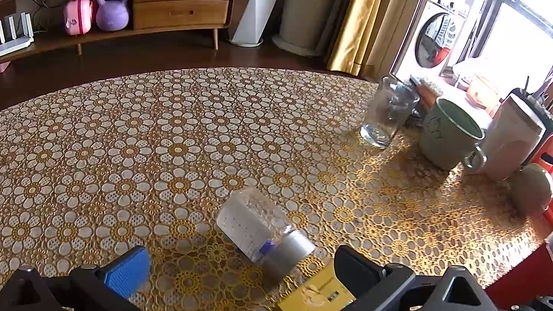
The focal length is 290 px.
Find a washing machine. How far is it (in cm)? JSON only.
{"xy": [438, 33], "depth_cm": 148.9}
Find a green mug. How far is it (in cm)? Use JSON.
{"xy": [448, 135], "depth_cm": 29.6}
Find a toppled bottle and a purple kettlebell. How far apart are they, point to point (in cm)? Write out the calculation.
Toppled bottle: at (256, 226), depth ≈ 19.4 cm
Purple kettlebell: at (111, 7), depth ≈ 110.6 cm
Gap in the image plane ≈ 107.4 cm
Depth gap = 110.6 - 19.4 = 91.2 cm
Straight-line distance = sqrt(gap in the image plane^2 + depth gap^2) = sqrt(107.4^2 + 91.2^2) = 140.9 cm
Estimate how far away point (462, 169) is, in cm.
35.4
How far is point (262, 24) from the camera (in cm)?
152.5
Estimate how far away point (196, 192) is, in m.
0.25
